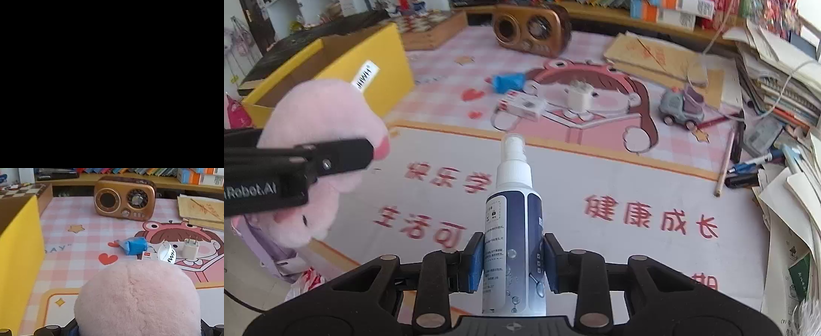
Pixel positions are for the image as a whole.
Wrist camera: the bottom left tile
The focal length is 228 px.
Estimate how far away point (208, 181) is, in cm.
64.9
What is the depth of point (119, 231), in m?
0.473
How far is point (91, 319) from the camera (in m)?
0.110
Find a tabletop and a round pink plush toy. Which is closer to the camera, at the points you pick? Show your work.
Tabletop: pixel (76, 245), depth ≈ 42.1 cm
Round pink plush toy: pixel (137, 319), depth ≈ 10.5 cm
Comparison: 10.5 < 42.1
Closer: round pink plush toy
